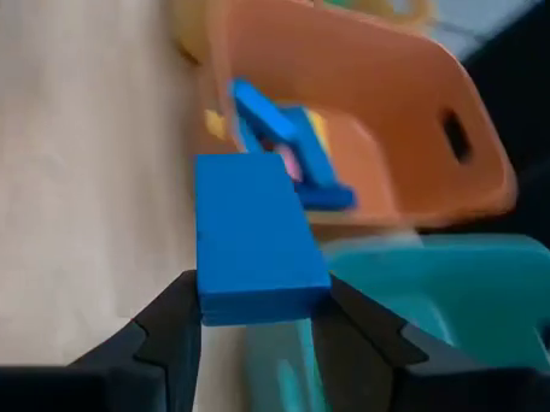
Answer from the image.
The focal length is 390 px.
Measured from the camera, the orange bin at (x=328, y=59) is 0.38 metres away.
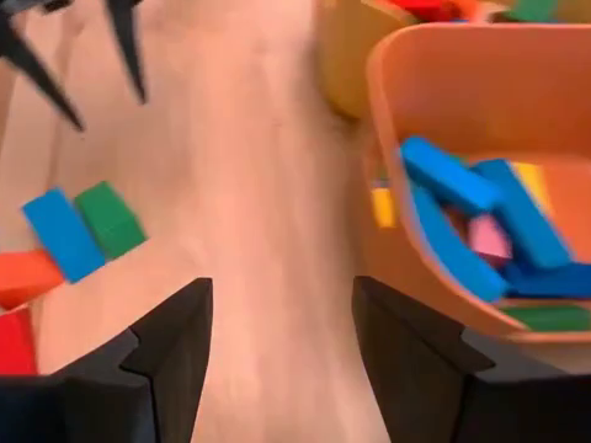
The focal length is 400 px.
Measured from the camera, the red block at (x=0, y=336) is 0.24 metres away.
